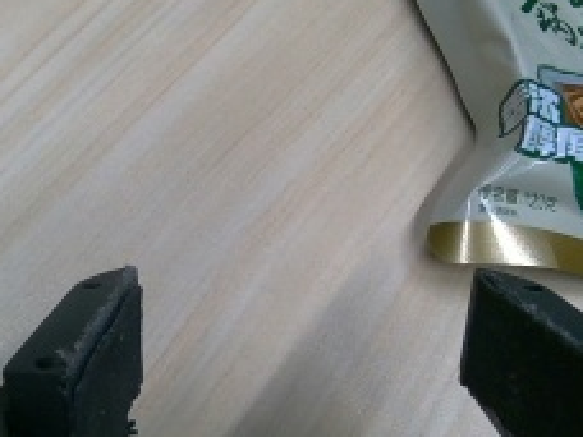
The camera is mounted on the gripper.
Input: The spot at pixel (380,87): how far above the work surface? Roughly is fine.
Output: 0cm
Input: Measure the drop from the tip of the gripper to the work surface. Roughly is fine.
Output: 2cm
